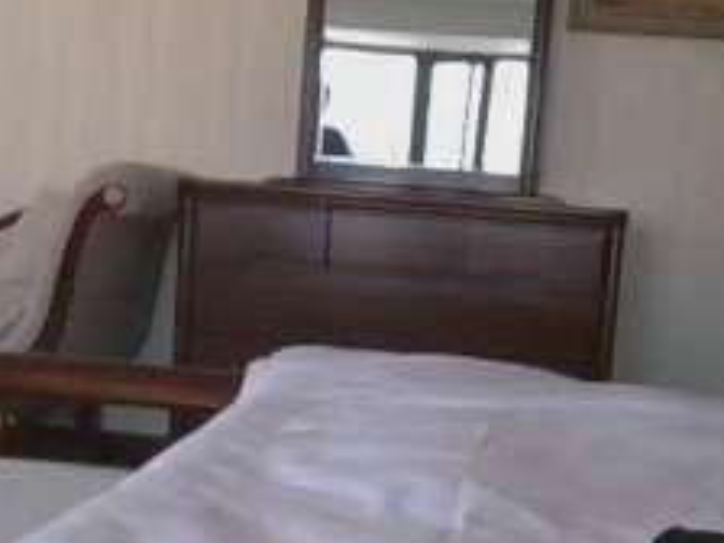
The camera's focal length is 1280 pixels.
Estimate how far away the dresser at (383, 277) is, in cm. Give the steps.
True size ≈ 112.0 cm
Opposite edges: (177, 272), (617, 284)
Size in the image = √((617 − 177)² + (284 − 272)²) = 440 px
Depth = focal length × true size / size in the image = 1280 × 112.0 / 440 = 325.8 cm
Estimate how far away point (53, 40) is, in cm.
371.9
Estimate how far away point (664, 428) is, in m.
1.345
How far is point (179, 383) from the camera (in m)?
1.822
